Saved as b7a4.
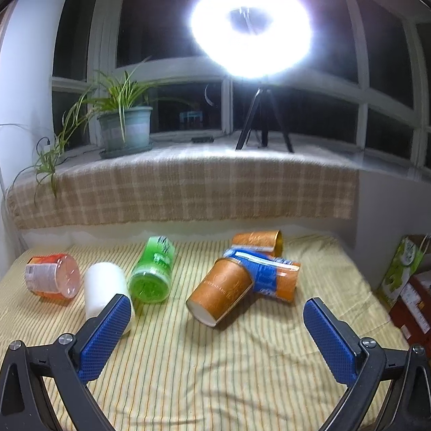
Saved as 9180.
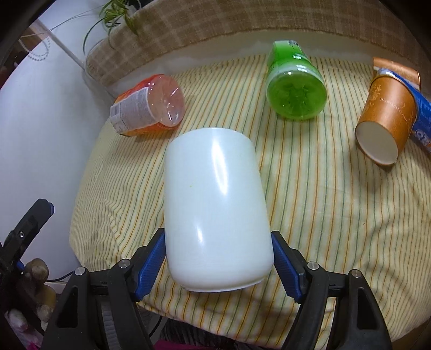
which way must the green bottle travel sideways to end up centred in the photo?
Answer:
left
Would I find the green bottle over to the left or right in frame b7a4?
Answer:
left
